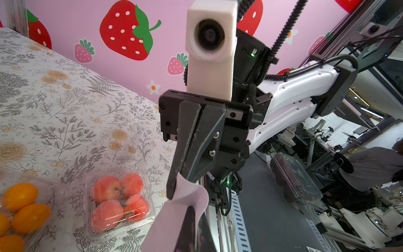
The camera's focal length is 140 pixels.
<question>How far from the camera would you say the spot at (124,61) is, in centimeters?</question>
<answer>54.7</answer>
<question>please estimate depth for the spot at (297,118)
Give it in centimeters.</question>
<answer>33.4</answer>
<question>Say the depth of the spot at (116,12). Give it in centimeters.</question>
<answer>47.2</answer>
